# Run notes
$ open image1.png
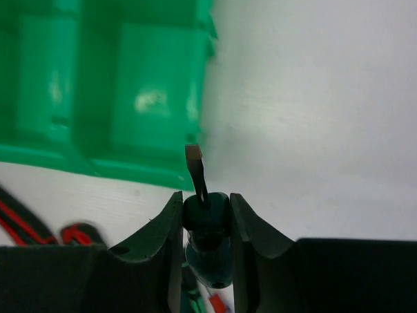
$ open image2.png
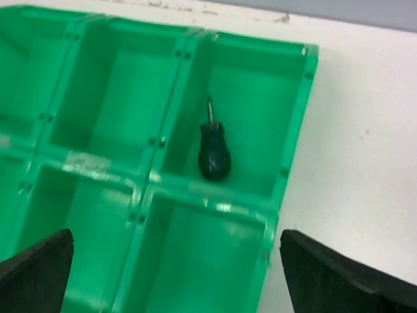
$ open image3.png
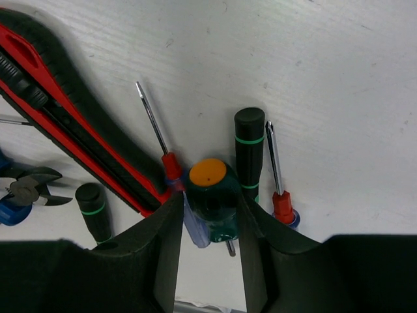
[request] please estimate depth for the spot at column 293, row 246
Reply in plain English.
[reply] The camera sees the spot at column 293, row 246 at a depth of 2.7 inches.
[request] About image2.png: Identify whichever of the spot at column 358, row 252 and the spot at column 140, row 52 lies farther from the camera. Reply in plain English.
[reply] When the spot at column 358, row 252 and the spot at column 140, row 52 are compared by camera distance, the farther is the spot at column 140, row 52.
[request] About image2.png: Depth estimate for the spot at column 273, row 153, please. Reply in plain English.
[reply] The spot at column 273, row 153 is at a depth of 15.1 inches.
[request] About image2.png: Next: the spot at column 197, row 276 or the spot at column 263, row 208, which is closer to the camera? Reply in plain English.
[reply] Comparing how far the spot at column 197, row 276 and the spot at column 263, row 208 are from the camera, the nearer is the spot at column 263, row 208.
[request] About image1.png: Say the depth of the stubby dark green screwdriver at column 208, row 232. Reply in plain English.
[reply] The stubby dark green screwdriver at column 208, row 232 lies at roughly 4.9 inches from the camera.
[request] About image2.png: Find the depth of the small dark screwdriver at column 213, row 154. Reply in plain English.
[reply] Looking through the camera, the small dark screwdriver at column 213, row 154 is about 14.5 inches away.
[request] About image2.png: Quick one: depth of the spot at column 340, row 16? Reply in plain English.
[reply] The depth of the spot at column 340, row 16 is 15.8 inches.
